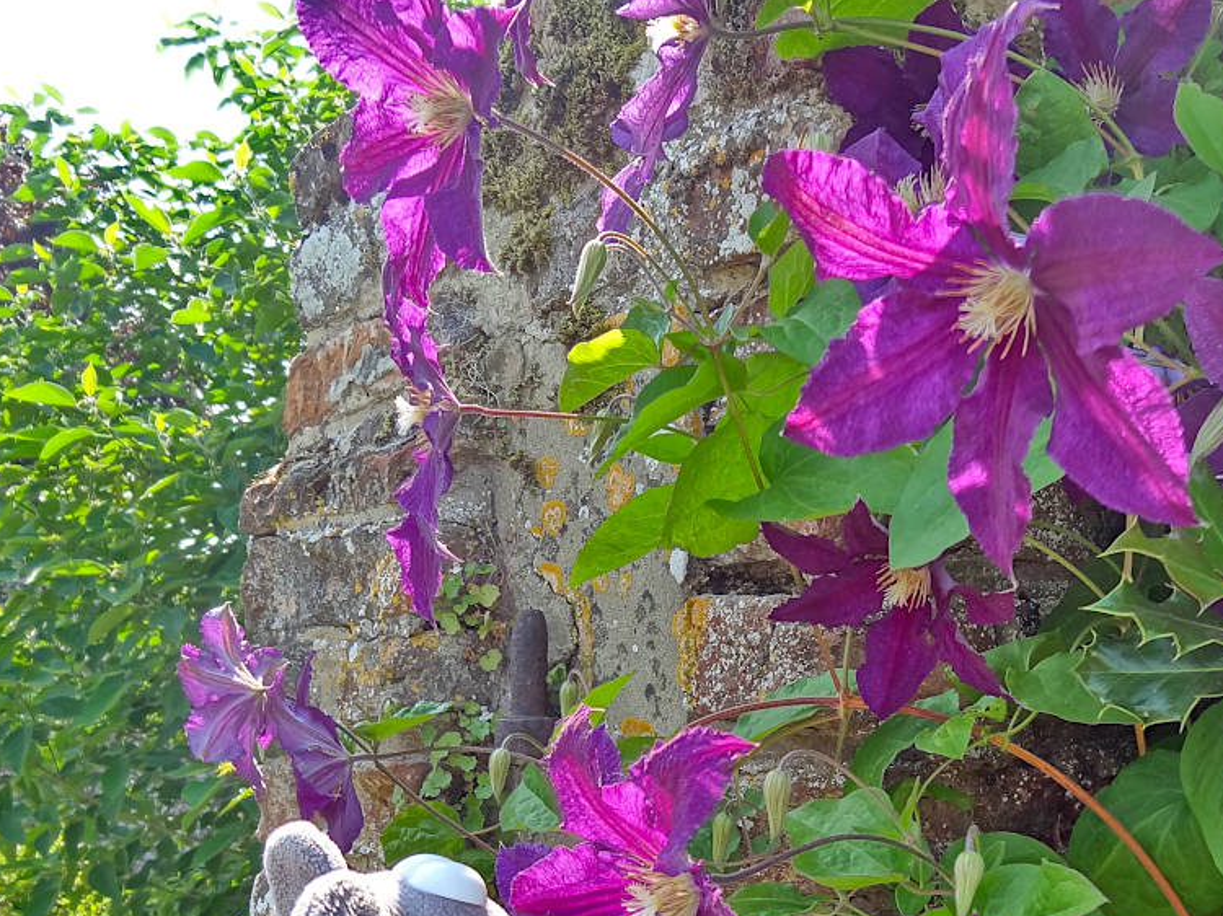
<question>Relative to the purple petal near (998,450), how far back does the spot at pixel (1044,126) sit?
A: 1 centimeter B: 12 centimeters C: 6 centimeters D: 3 centimeters</question>
<answer>B</answer>
<question>From where this photo was taken, how far away is the purple clematis flower near (995,313)?
A: 37 centimeters B: 22 centimeters</question>
<answer>A</answer>
<question>The spot at pixel (529,196) — depth?
A: 29 centimeters B: 52 centimeters C: 173 centimeters D: 95 centimeters</question>
<answer>D</answer>
<question>Please report the distance between the lens and the spot at pixel (1217,625).
A: 44 centimeters B: 23 centimeters C: 81 centimeters D: 13 centimeters</question>
<answer>A</answer>
<question>The spot at pixel (894,419) — depth?
A: 38 centimeters B: 57 centimeters C: 85 centimeters</question>
<answer>A</answer>
<question>Estimate the real-world distance between the purple clematis flower near (995,313) and the purple petal near (998,450).
A: 2 centimeters B: 3 centimeters C: 1 centimeter</question>
<answer>B</answer>
